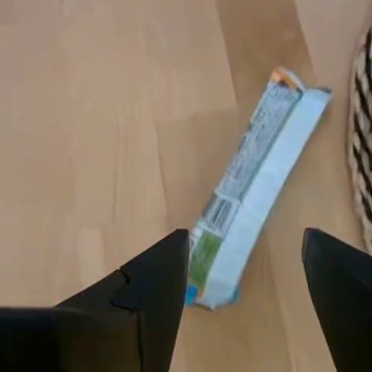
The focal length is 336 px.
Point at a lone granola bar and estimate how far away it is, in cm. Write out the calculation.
Position in the image: (257, 188)
Opposite edges: (221, 179), (273, 204)
Apparent span = √((273 − 221)² + (204 − 179)²) = 58 px
Actual span ≈ 2.6 cm
Distance from the camera = focal length × actual span ÷ apparent span = 336 × 2.6 ÷ 58 = 15.1 cm
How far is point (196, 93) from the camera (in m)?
0.187
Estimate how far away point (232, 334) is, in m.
0.153
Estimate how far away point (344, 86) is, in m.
0.188
